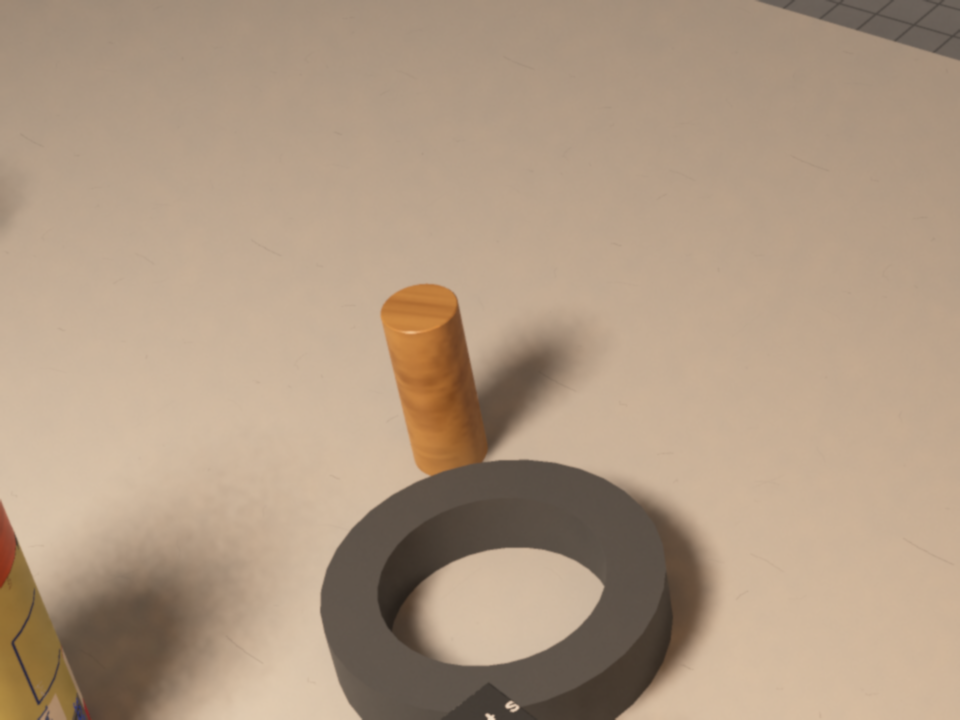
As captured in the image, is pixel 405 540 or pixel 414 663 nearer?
pixel 414 663

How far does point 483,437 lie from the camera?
76.6cm

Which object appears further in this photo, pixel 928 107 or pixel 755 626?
pixel 928 107

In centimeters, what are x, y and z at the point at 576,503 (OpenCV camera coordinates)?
(3.3, 4.8, 70.9)

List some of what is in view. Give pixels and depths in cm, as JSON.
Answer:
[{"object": "cylinder", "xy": [434, 377], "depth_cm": 73.4}]

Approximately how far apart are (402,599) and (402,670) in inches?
2.27

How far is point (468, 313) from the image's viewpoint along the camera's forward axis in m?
0.84

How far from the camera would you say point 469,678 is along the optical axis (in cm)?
65.5

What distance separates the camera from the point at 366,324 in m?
0.84

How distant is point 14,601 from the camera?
619 mm

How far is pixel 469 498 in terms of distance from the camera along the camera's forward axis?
719 mm

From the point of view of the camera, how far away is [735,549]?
2.343ft

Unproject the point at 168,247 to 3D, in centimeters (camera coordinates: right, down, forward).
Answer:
(-13.4, -4.9, 90.6)

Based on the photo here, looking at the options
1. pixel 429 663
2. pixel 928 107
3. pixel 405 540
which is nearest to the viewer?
pixel 429 663

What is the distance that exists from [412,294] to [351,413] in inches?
3.19

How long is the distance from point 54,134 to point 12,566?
41.5cm

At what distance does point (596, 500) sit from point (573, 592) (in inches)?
1.27

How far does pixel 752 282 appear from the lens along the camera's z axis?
82.5 centimetres
